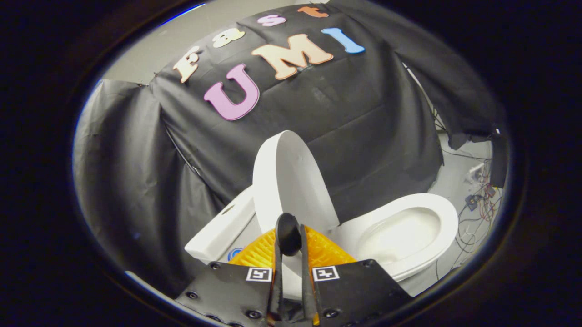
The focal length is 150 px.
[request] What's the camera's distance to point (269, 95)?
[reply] About 0.615m
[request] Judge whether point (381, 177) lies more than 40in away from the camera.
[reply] No
